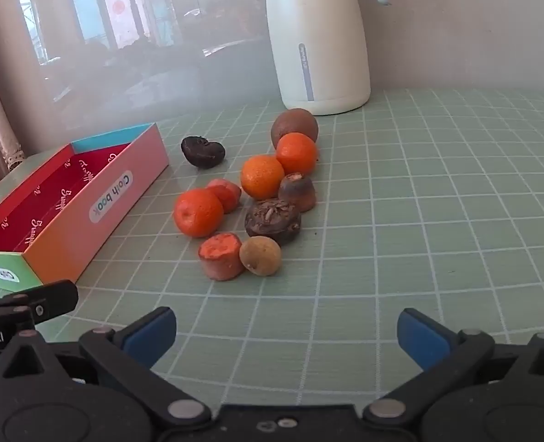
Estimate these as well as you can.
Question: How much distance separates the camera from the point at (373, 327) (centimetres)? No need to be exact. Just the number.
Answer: 17

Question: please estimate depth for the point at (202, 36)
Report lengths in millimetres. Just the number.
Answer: 512

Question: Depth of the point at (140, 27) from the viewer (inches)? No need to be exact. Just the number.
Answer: 20

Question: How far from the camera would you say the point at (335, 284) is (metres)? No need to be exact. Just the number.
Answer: 0.21

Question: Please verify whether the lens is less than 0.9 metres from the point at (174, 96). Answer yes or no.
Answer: yes

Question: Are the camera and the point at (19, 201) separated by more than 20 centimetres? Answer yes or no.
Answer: yes

